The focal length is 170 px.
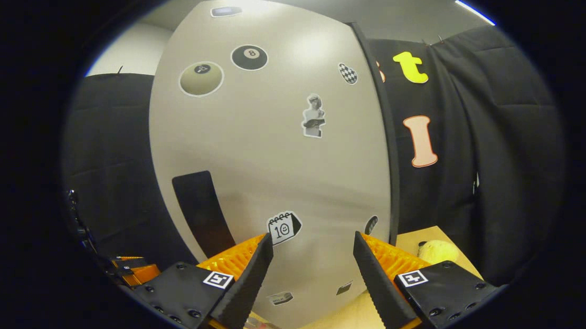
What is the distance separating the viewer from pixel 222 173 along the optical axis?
140 mm

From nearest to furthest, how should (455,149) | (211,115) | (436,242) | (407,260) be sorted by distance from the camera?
1. (407,260)
2. (211,115)
3. (436,242)
4. (455,149)

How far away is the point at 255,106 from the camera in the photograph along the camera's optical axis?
0.154 meters

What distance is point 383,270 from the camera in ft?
0.239

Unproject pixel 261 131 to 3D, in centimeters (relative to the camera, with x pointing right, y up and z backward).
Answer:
(-3.1, 3.7, -16.0)

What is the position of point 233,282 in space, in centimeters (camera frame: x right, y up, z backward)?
(-3.6, -7.3, -6.8)

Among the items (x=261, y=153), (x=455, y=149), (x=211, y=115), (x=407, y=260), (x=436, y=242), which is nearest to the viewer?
(x=407, y=260)

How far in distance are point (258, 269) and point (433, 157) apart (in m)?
0.982

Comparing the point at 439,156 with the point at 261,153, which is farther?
the point at 439,156

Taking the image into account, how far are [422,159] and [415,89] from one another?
0.466 meters

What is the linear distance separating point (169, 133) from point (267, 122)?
0.096m

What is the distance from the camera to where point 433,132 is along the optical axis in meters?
0.672

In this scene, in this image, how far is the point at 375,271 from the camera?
7.7 cm

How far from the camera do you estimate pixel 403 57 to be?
68.5 cm

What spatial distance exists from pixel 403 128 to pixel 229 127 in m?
0.876

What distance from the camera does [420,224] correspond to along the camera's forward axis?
28.05 inches

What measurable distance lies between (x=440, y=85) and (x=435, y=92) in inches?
3.36

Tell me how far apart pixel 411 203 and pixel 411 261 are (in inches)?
34.49

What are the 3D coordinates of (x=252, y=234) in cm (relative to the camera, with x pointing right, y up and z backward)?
(-4.3, -8.0, -15.5)

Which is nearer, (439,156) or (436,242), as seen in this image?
(436,242)

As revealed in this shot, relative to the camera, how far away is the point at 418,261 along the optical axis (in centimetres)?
7.0

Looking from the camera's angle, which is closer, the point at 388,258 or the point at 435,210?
the point at 388,258

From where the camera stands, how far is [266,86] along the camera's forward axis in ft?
0.519
